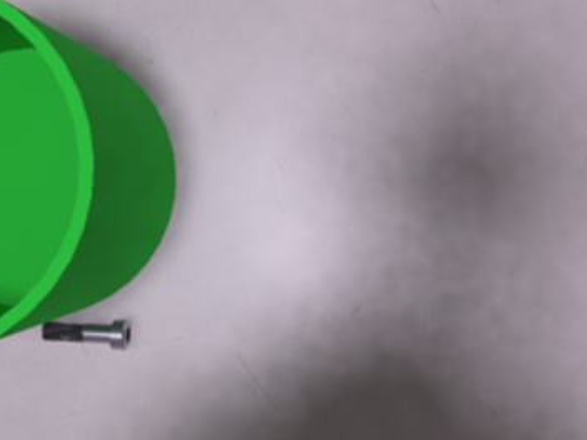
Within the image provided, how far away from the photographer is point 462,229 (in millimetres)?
254

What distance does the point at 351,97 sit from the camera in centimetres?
25.6

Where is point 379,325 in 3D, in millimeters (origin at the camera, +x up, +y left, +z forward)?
(-32, -26, 257)

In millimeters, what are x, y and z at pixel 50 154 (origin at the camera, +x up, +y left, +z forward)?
(20, 73, 260)

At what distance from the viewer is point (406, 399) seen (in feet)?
0.841

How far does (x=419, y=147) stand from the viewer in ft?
0.836

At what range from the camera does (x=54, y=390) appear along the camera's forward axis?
0.871 feet

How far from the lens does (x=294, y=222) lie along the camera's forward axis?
0.258m

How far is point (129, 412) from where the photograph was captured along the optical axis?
0.264 meters

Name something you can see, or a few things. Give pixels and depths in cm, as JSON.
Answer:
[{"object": "bolt", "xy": [90, 332], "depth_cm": 25.7}]

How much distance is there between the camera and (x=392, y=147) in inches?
10.05
